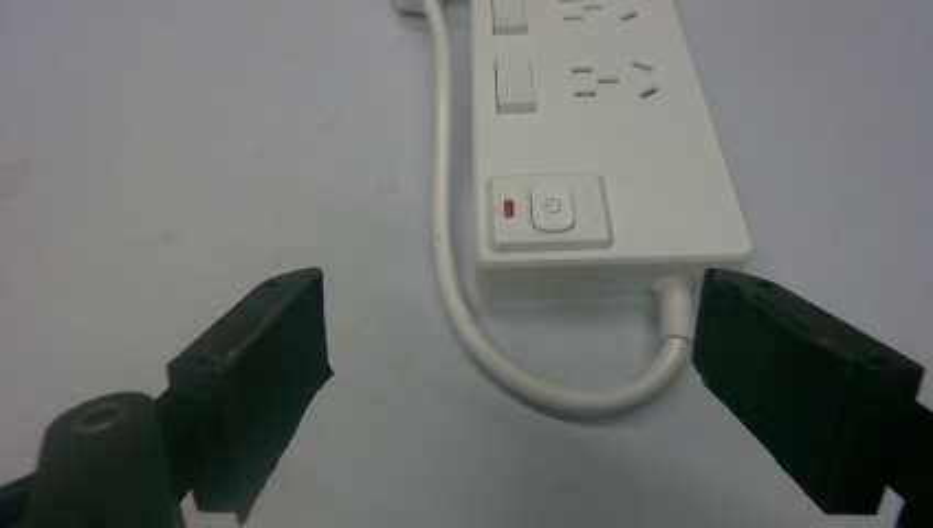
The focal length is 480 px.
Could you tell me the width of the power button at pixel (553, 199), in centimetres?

1.3 cm

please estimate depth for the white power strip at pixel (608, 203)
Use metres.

0.152 m

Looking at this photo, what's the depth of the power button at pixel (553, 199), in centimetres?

15.1 cm

